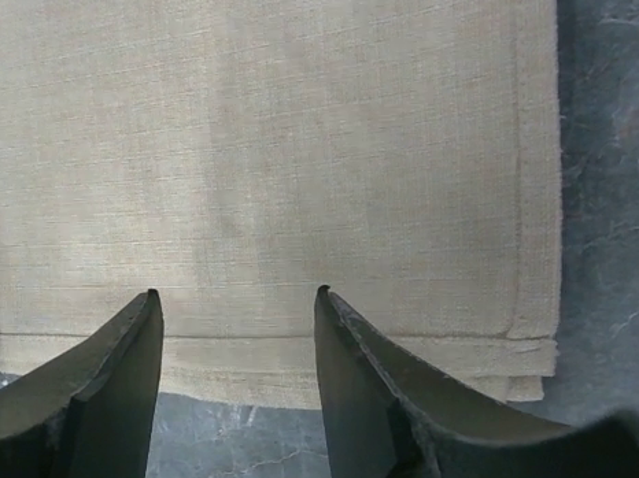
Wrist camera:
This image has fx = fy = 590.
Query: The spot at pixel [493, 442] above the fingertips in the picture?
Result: No.
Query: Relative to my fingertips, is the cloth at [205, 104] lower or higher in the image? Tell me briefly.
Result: In the image, the cloth at [205, 104] appears higher than the fingertips.
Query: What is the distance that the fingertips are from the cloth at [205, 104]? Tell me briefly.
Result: It measures 0.068 m.
